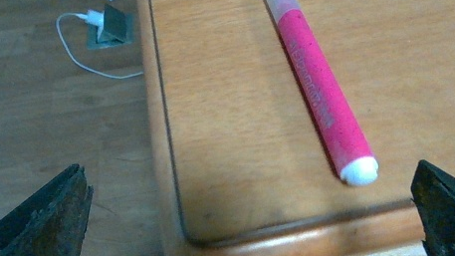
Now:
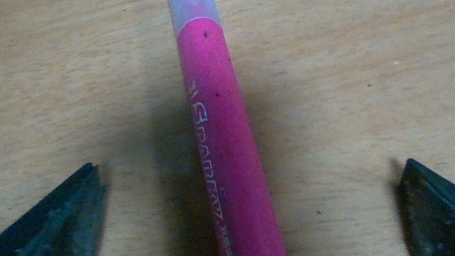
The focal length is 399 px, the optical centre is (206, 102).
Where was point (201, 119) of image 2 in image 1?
[301, 57]
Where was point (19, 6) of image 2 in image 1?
[167, 7]
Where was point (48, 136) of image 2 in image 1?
[201, 72]
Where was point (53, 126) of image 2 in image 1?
[203, 67]
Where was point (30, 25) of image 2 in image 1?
[177, 17]
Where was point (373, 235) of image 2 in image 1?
[401, 120]
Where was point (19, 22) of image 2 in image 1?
[169, 15]
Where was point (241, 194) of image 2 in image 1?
[329, 88]
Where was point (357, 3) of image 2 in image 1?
[384, 10]
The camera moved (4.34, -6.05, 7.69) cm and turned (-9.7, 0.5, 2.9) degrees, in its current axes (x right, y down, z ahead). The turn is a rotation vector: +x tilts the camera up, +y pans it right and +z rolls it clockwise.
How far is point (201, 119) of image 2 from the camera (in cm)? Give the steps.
Match in image 1: (301, 57)
Lens distortion: small
With the camera's turn undone = (301, 57) rotated by (9.7, -0.5, -2.9) degrees = (296, -18)
Parallax in y = -18 - 119 = -137 px
Pixels from centre = -18 - 102 = -120 px
Depth = (focal length * move down - pixels from centre * move ahead) / parallax = (399 * (-6.05) - (-120) * 7.69) / (-137) = (-2413.95 - (-922.8)) / (-137) = -1491.15 / (-137) = 10.9 cm
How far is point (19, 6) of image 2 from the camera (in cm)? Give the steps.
Match in image 1: (167, 7)
Lens distortion: small
With the camera's turn undone = (167, 7) rotated by (9.7, -0.5, -2.9) degrees = (154, -66)
Parallax in x = 154 - 19 = 135 px
Pixels from centre = 154 - 206 = -52 px
Depth = (focal length * move right - pixels from centre * move ahead) / parallax = (399 * 4.34 - (-52) * 7.69) / 135 = (1731.66 - (-399.88)) / 135 = 2131.54 / 135 = 15.8 cm
